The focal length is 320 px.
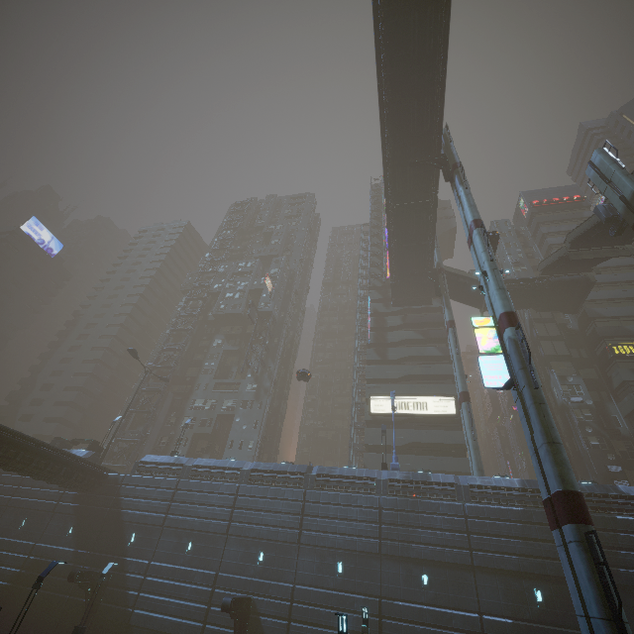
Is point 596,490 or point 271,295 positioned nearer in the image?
point 596,490

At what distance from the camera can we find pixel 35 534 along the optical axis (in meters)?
28.8

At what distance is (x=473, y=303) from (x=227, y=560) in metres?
41.3

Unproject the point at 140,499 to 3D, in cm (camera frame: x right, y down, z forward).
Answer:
(-1592, 1646, 2855)

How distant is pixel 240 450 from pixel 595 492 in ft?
125

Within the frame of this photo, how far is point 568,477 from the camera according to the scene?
12344mm

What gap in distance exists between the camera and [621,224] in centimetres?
2484

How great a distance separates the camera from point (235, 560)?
79.1 ft

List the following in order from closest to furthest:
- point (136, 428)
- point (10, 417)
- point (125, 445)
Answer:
1. point (125, 445)
2. point (136, 428)
3. point (10, 417)

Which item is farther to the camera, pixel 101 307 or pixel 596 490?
pixel 101 307

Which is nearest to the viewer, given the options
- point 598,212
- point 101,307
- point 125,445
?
point 598,212

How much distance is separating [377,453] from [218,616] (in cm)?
2250

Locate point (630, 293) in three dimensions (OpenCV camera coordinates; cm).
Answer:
(4102, -305, 4147)

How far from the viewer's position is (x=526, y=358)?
1558 cm

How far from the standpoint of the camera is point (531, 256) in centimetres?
5322

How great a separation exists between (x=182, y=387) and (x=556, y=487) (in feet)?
177

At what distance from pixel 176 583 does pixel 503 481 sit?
25818mm

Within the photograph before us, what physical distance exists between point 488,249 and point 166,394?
164 feet

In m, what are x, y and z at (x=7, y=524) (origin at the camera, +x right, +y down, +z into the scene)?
(-29.27, 19.62, 29.97)

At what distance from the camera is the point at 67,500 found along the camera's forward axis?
2994 centimetres

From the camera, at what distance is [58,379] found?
61.4 meters

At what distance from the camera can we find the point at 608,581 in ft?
34.1

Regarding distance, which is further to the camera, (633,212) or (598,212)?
(598,212)
